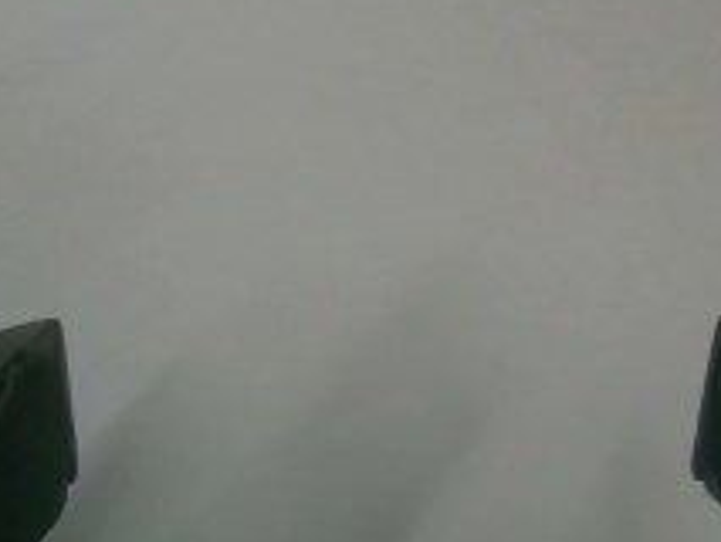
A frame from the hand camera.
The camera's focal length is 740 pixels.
Which has the lower depth value, the point at <106, 232> or the point at <671, 123>? Tell me briefly.
Should be the point at <106, 232>.
For this photo, is the point at <631, 262> or the point at <252, 204> closer to the camera? Tell me briefly.
Closer: the point at <252, 204>
How far is the point at <631, 262> away from the point at <106, 232> (centimetres)? Tell me briefly.
About 11.4 cm.
Distance of the point at <184, 133> from the lens (centimetres)? Tell me briefly.
The camera is 15.1 cm from the point at <184, 133>.
Distance of the point at <302, 99> from the lens (centimetres)? Tell me briefly.
Estimated at 16.4 cm.
More than 7 cm between the camera and the point at <414, 255>? True or false?
true
